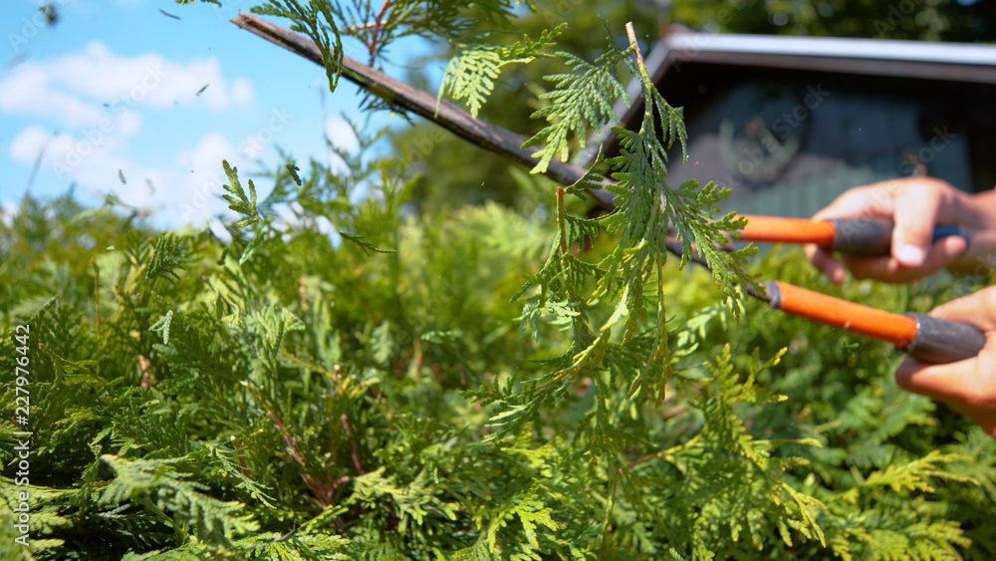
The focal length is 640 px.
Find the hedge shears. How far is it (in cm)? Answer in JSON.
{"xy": [775, 292], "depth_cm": 38.3}
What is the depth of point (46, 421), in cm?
30.9
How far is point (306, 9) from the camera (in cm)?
32.2
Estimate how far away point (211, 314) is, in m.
0.353
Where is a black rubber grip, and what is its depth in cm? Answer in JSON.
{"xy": [878, 235], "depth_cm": 48.9}
